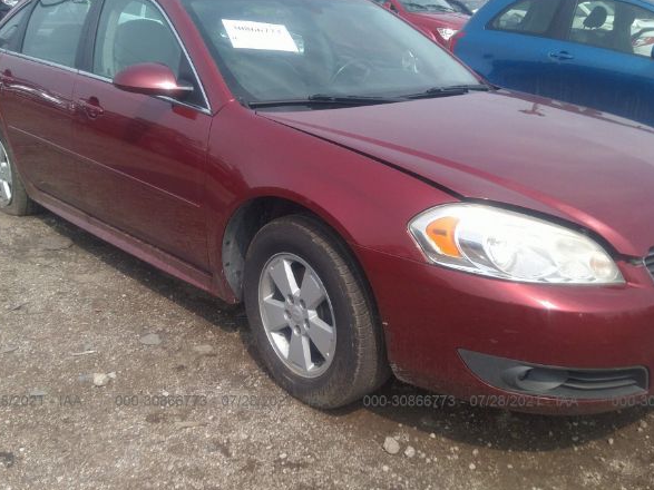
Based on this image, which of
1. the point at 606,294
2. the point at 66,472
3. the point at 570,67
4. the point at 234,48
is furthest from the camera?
the point at 570,67

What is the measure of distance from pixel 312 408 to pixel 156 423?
0.58m

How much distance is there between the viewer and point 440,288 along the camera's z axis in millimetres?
2115

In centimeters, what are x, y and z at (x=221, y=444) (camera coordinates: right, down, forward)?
(-37, 70, 252)

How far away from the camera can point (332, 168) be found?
240 cm

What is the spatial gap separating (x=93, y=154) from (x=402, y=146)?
1773 mm

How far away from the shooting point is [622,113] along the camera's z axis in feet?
19.1

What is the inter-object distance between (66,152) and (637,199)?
9.30 feet

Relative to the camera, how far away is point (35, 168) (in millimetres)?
4205

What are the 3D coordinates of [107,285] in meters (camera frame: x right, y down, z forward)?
(-1.16, 0.21, 3.80)

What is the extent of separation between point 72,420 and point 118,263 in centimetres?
154

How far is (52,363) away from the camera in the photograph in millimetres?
3051

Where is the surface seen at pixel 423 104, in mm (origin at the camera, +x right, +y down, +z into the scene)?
(417, -607, 3001)

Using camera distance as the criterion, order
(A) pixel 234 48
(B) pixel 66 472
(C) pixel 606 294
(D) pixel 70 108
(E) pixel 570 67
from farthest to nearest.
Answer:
(E) pixel 570 67
(D) pixel 70 108
(A) pixel 234 48
(B) pixel 66 472
(C) pixel 606 294

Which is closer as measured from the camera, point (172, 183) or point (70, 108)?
point (172, 183)

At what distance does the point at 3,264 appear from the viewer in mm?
4063

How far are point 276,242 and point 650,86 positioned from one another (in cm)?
430

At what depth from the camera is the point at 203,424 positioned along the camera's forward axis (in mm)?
2640

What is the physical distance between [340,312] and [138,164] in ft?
4.34

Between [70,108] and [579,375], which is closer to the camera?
[579,375]

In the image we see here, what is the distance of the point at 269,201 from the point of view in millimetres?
2713

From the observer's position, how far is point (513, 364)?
6.89 feet

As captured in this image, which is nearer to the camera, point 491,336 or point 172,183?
point 491,336
